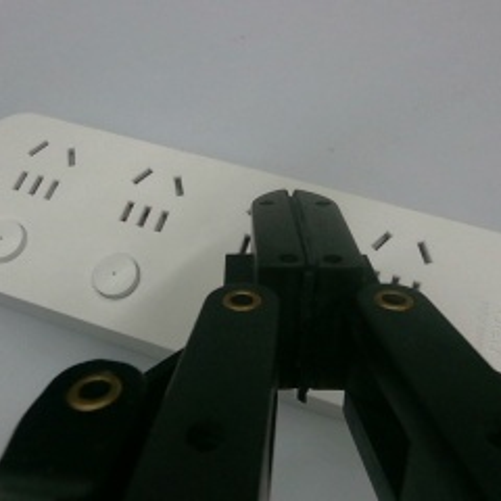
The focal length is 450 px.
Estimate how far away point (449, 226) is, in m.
0.15
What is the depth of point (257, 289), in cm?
8.0
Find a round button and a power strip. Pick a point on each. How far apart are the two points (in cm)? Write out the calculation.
Round button: at (115, 272), depth: about 14.3 cm
Power strip: at (88, 222), depth: about 15.3 cm
Offset in the image plane: about 2.0 cm
Depth offset = 15.3 - 14.3 = 1.0 cm
Straight-line distance = sqrt(offset in the image plane^2 + depth offset^2) = sqrt(2.0^2 + 1.0^2) = 2.2 cm
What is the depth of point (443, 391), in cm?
5.8
